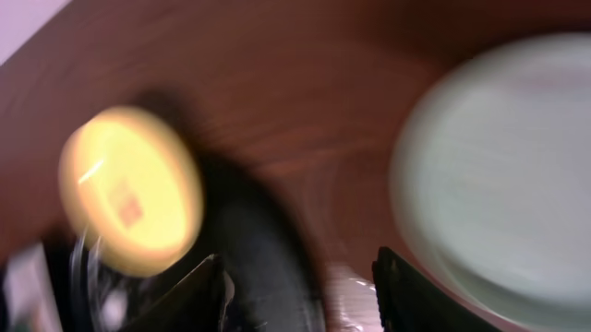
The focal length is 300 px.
Between the tray seen at [268, 249] and the yellow plate seen at [129, 188], the end-of-arm tool is nearest to the tray.
